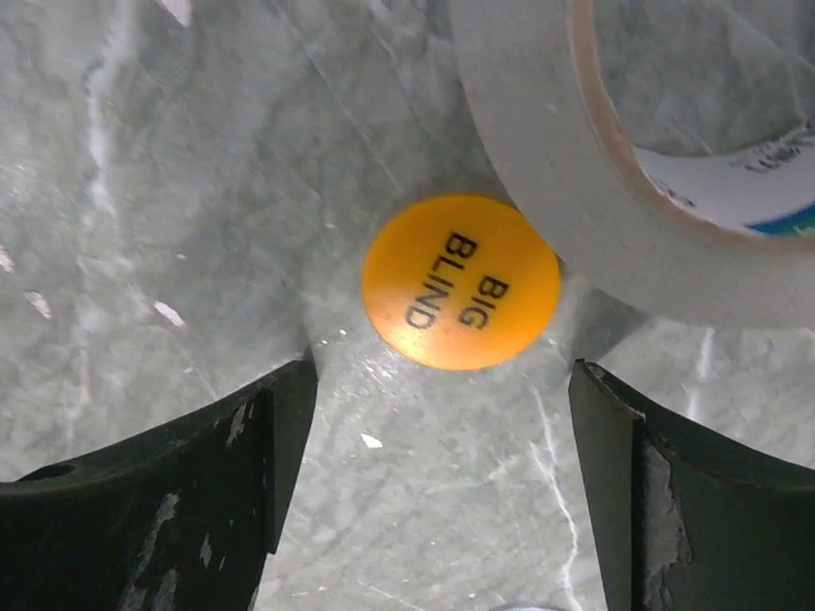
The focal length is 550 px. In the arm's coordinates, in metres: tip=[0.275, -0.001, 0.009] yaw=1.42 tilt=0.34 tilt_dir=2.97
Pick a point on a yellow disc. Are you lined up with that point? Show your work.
Yellow disc: pixel (462, 283)
Where the gripper would land: (441, 372)
Offset right in the image ≈ 0.005 m
Offset up in the image ≈ 0.027 m
Image right, in the arm's axes = (cos(yaw), sin(yaw)) = (cos(1.42), sin(1.42)) = (0.150, 0.989)
Image up, in the arm's axes = (-sin(yaw), cos(yaw)) = (-0.989, 0.150)
Move = offset right * image right + offset up * image up = 0.005 * (0.150, 0.989) + 0.027 * (-0.989, 0.150) = (-0.026, 0.009) m
Goal = tip + move = (0.275, -0.001) + (-0.026, 0.009) = (0.249, 0.008) m
Length of the move = sqrt((-0.026)^2 + 0.009^2) = 0.028 m
Lined up (within 0.02 m)? 0.028 >= 0.02, so no
